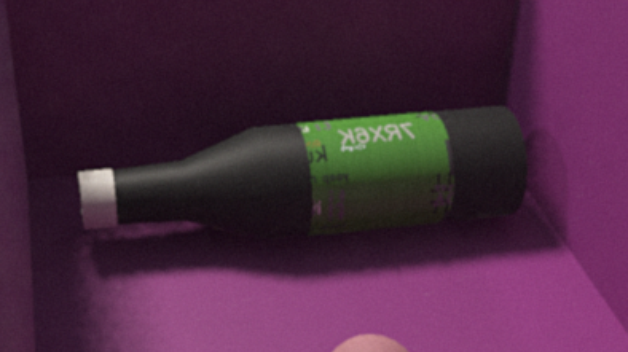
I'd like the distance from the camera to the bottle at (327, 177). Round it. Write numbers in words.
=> Fifty-five centimetres
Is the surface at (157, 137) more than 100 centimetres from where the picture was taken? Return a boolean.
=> False
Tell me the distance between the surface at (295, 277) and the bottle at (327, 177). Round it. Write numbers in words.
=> Five centimetres
